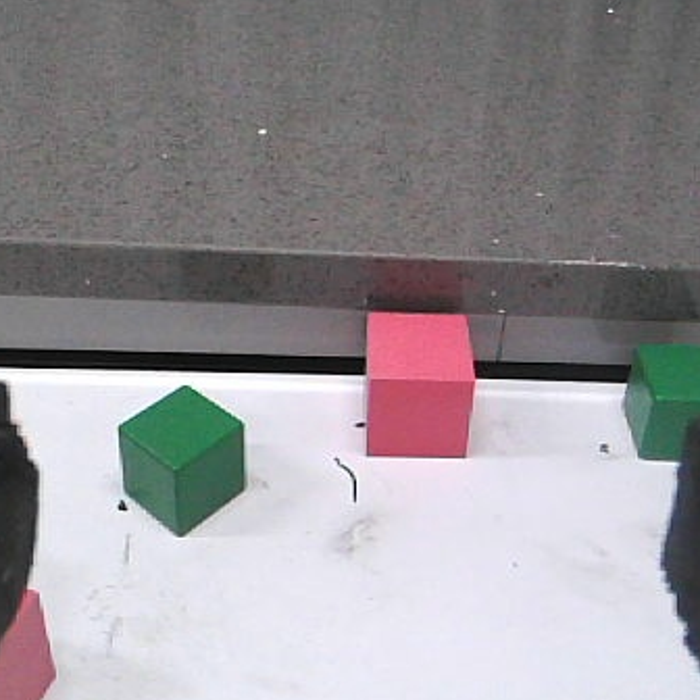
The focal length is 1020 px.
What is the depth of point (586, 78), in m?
0.834
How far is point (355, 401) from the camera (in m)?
0.633
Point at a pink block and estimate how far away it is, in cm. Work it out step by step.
Location: (421, 363)
Edge pixels: (420, 315), (420, 455)
Span in pixels = 455 - 315 = 140 px
Real span ≈ 8.1 cm
Depth = focal length * real span / span in pixels = 1020 * 8.1 / 140 = 59.0 cm
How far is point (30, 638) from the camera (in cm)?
43.7
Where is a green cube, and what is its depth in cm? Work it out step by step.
Location: (180, 446)
Edge pixels: (131, 494), (234, 419)
Span in pixels = sqrt((234 - 131)^2 + (494 - 419)^2) = 127 px
Real span ≈ 6.9 cm
Depth = focal length * real span / span in pixels = 1020 * 6.9 / 127 = 55.4 cm
